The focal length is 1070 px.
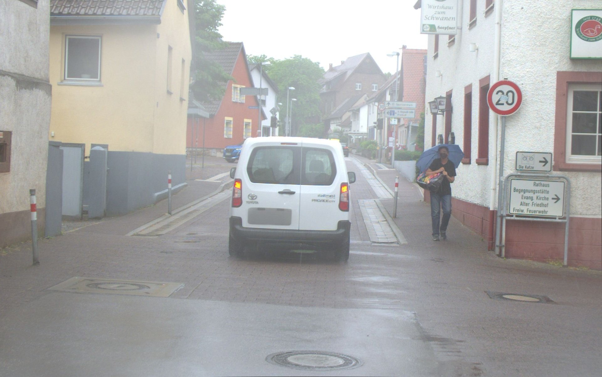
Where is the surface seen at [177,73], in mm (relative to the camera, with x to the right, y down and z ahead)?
(-3241, -2940, 28695)

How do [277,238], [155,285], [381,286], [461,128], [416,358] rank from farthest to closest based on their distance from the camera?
[461,128] > [277,238] > [381,286] > [155,285] > [416,358]

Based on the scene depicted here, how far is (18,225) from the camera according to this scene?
15363 mm

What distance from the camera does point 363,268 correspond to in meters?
15.3

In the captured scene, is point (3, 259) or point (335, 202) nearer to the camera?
point (3, 259)

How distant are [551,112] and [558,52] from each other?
1.35ft

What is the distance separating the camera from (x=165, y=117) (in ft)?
85.7

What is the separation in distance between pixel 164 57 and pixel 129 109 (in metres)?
1.53

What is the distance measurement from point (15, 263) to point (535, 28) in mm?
7975

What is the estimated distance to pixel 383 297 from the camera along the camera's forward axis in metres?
12.4

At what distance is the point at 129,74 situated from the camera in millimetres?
25960

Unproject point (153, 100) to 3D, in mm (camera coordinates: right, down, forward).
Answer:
(-3513, -2030, 26006)

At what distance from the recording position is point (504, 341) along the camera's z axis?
7367 millimetres

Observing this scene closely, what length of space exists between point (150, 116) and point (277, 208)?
11.7 m

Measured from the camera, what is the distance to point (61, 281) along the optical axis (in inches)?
487

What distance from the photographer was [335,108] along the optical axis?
14.9m

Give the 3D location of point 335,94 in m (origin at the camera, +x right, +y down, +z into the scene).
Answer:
(0.51, -1.26, 15.07)

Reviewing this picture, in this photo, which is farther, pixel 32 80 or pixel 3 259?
pixel 32 80

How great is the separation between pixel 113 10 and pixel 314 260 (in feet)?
40.4

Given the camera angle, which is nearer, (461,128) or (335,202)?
(335,202)

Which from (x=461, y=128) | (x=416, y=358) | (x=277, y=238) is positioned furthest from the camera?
(x=461, y=128)

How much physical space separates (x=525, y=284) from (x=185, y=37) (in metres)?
22.7

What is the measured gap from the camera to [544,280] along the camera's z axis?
748 centimetres
